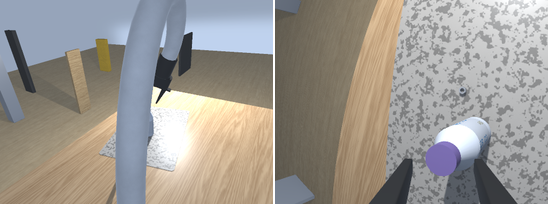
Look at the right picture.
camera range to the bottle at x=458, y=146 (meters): 0.19
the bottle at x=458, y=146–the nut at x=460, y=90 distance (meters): 0.12
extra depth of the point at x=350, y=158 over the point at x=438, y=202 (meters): 0.10
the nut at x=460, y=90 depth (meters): 0.29
